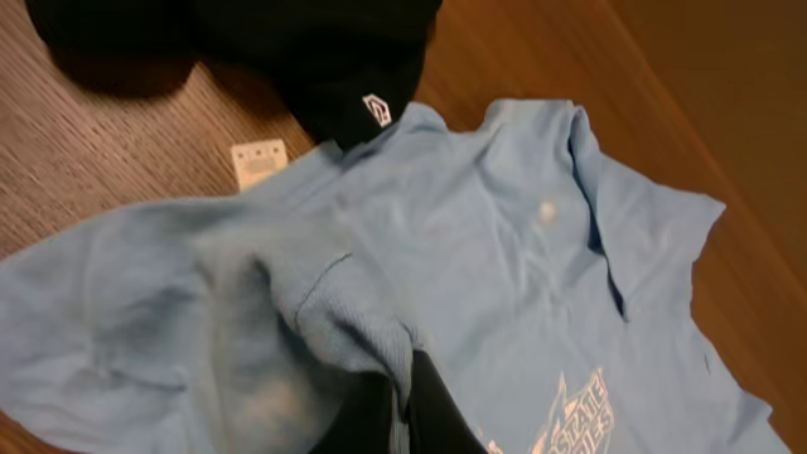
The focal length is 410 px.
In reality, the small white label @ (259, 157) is 2.6 cm wide.
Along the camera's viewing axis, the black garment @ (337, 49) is 20.9 cm out.
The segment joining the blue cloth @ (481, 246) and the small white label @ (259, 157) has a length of 13.8 cm.
